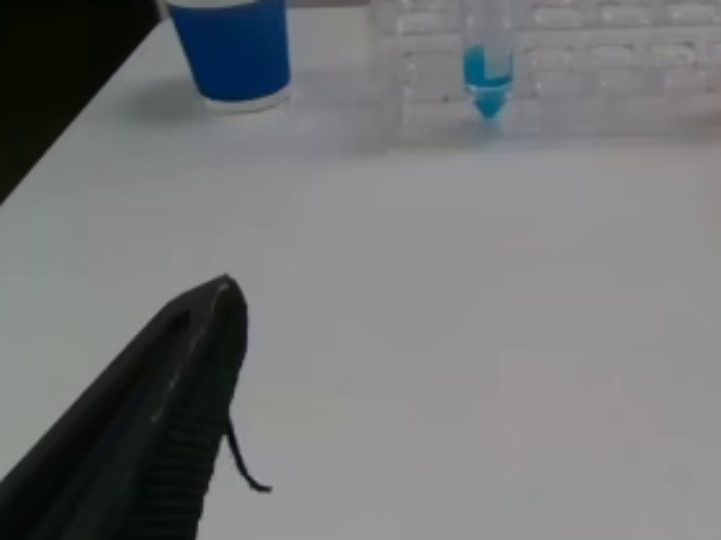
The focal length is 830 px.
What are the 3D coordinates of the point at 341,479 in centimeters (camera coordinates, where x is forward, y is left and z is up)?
(29.2, 0.6, -7.4)

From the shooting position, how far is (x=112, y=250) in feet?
1.425

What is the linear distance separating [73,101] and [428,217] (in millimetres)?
2369

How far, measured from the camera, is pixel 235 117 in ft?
1.788

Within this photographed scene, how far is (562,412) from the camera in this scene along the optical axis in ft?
0.994

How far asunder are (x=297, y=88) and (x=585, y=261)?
10.52 inches

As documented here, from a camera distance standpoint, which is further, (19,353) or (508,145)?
(508,145)

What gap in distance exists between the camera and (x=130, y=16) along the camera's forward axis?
312.0 centimetres

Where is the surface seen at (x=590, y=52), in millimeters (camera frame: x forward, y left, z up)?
(452, -127, 119)

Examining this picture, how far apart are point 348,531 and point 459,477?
4.3 centimetres

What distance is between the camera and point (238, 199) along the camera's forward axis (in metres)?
0.462

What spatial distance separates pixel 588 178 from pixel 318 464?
230 millimetres

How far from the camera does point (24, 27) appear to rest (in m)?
3.142

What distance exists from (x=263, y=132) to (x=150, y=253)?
0.130 meters

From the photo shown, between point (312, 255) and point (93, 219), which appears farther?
point (93, 219)

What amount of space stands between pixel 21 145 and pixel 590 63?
7.184ft

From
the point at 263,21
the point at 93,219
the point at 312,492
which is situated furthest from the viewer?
the point at 263,21

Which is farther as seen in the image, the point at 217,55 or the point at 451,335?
the point at 217,55

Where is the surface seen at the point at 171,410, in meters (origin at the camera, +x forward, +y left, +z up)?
(0.090, 0.019, -0.015)

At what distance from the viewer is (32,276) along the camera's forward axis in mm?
423

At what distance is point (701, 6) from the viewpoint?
451 mm

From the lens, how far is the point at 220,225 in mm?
441

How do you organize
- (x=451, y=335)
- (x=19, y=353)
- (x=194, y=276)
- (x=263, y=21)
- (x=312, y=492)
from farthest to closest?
(x=263, y=21) → (x=194, y=276) → (x=19, y=353) → (x=451, y=335) → (x=312, y=492)
